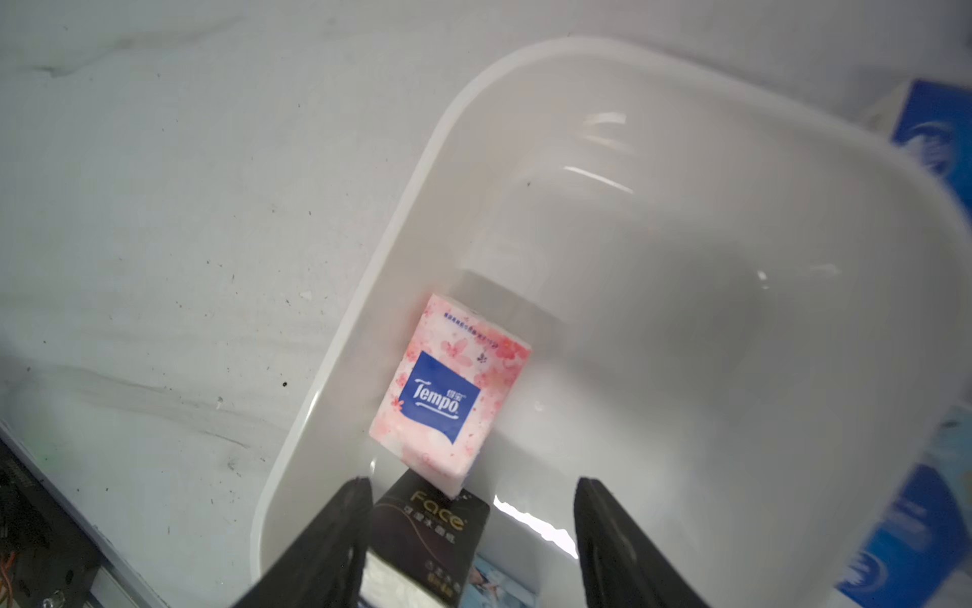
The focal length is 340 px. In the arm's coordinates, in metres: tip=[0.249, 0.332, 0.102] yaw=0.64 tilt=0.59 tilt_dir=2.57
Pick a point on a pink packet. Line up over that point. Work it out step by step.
Pink packet: at (449, 388)
Where the gripper would land: (513, 422)
Gap right in the picture ≈ -0.025 m
Gap up in the picture ≈ 0.020 m
Picture right, in the arm's axes = (cos(yaw), sin(yaw)) = (cos(0.64), sin(0.64)) = (0.802, 0.597)
Picture up, in the arm's axes = (-sin(yaw), cos(yaw)) = (-0.597, 0.802)
Move = gap right * picture right + gap up * picture up = -0.025 * (0.802, 0.597) + 0.020 * (-0.597, 0.802) = (-0.032, 0.001) m
Target = tip + move = (0.249, 0.332) + (-0.032, 0.001) = (0.217, 0.333) m
Length of the move = sqrt((-0.032)^2 + 0.001^2) = 0.032 m
Lined up to begin with (within 0.02 m)? 0.032 >= 0.02, so no
